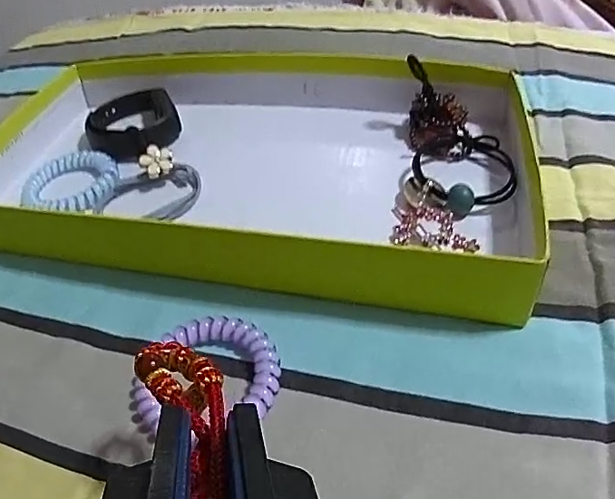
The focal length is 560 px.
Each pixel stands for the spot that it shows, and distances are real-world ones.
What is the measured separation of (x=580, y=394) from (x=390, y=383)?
7.1cm

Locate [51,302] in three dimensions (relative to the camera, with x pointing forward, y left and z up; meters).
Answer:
(0.225, 0.111, -0.023)

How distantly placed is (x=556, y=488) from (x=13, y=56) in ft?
1.802

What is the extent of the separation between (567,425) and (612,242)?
0.320 ft

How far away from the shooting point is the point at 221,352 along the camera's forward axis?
202 mm

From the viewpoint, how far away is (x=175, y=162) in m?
0.292

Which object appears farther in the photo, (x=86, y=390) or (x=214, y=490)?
(x=86, y=390)

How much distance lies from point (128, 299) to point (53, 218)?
0.047 metres

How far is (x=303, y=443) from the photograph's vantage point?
17.4 centimetres

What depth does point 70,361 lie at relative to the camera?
20.1 centimetres

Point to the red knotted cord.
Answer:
(198, 399)

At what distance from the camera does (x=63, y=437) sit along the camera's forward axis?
17.6 centimetres

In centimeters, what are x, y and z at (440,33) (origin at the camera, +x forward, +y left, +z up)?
(40.2, -10.8, 16.5)

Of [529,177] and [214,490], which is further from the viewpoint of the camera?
[529,177]

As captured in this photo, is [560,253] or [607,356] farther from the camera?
[560,253]

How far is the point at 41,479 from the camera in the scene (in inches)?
6.42

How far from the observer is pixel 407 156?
282 millimetres

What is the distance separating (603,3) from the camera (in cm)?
52.5
